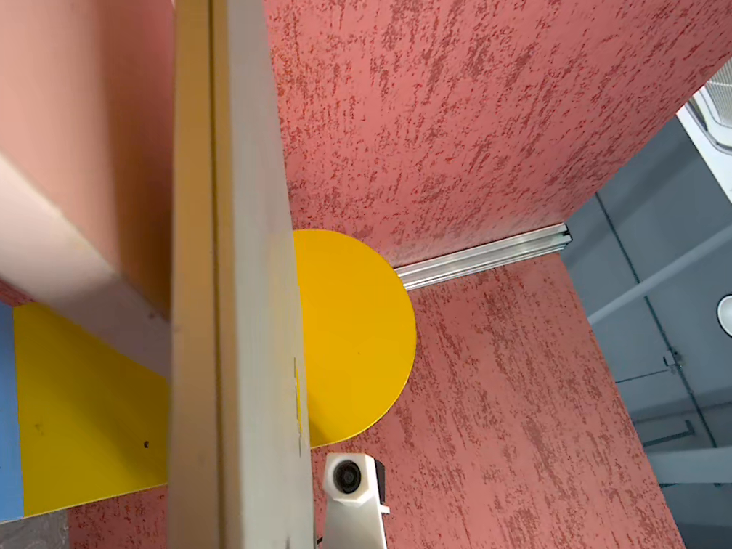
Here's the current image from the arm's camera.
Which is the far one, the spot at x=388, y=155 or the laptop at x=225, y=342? the spot at x=388, y=155
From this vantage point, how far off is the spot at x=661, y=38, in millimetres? approximately 548 mm
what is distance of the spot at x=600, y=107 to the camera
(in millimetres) approximately 630 mm
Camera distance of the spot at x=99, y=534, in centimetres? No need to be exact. approximately 75 cm
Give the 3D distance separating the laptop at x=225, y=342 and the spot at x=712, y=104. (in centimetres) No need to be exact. approximately 249 cm
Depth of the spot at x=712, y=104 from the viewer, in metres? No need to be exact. approximately 2.15 m
